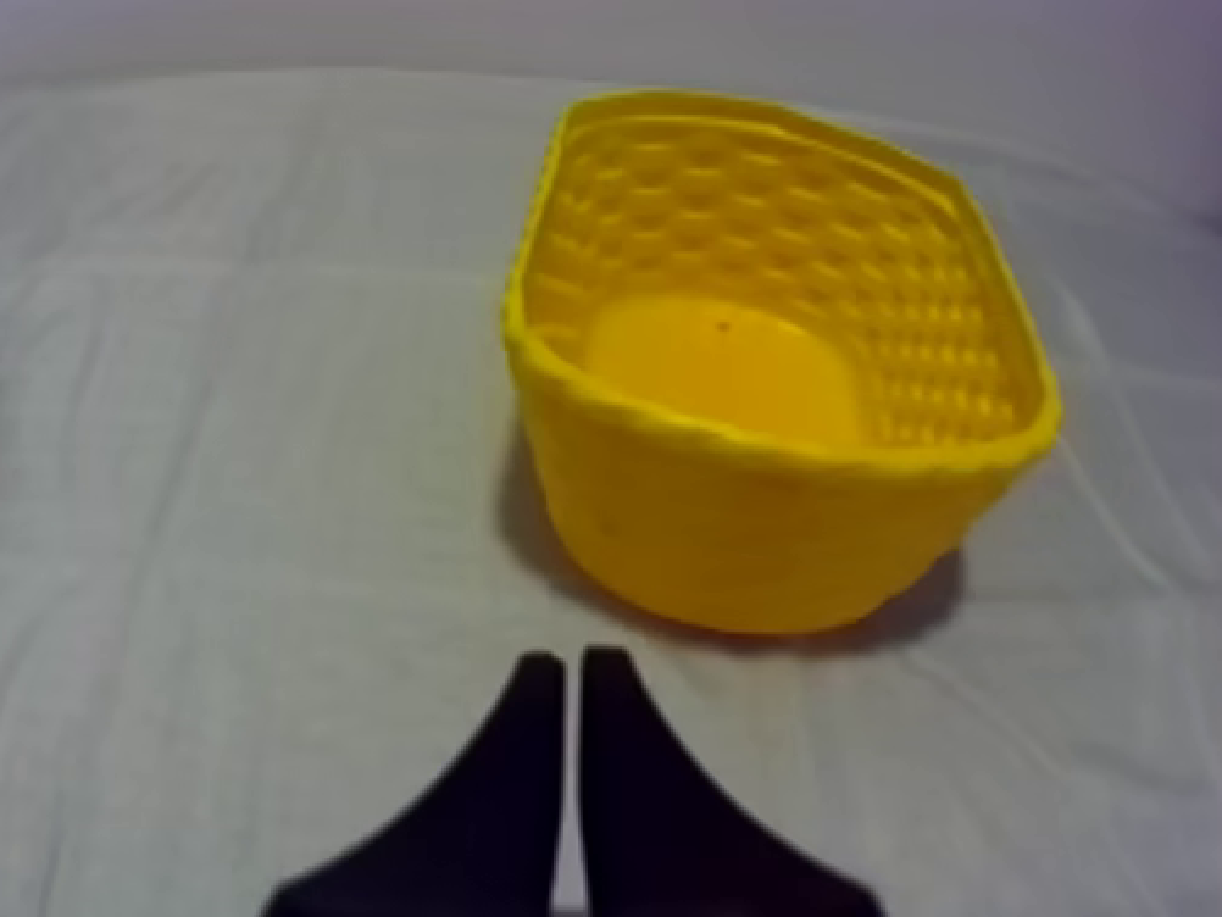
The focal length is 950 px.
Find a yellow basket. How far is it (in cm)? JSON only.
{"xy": [791, 403], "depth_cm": 40.4}
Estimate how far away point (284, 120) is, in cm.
51.8
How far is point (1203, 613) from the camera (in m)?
0.36
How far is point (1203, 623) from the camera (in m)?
0.36
